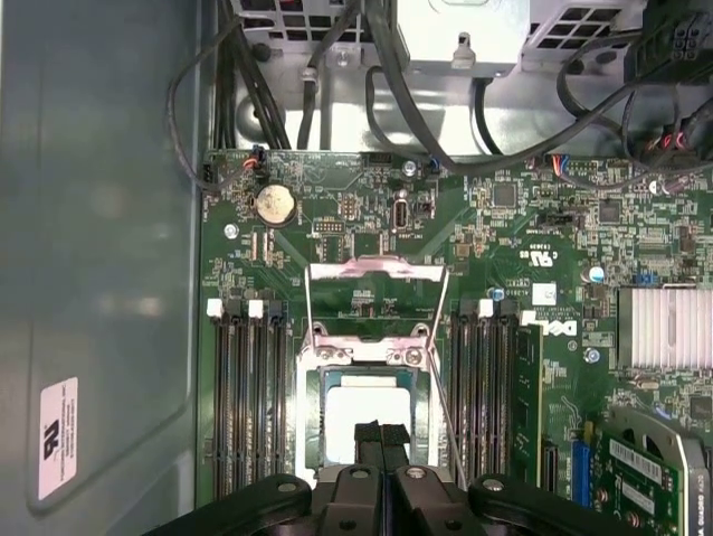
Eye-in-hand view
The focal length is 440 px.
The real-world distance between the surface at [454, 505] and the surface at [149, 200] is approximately 16 centimeters.
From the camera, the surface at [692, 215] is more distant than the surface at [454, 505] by 15 centimeters.
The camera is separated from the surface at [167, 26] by 20 centimeters.
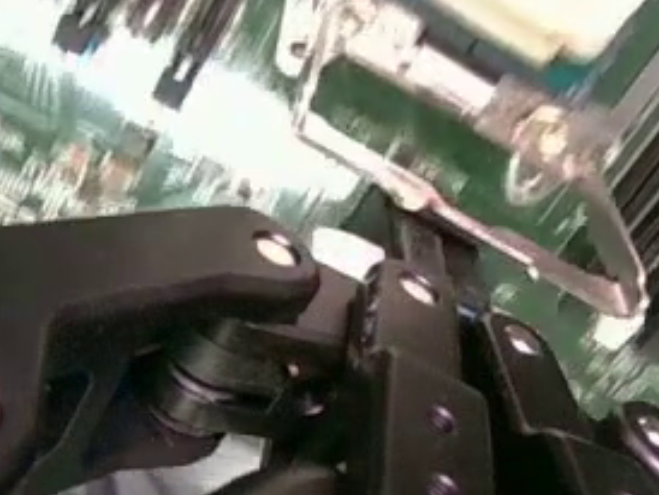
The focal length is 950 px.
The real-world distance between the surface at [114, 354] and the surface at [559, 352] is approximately 15 centimeters.
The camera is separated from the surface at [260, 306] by 11 centimeters.
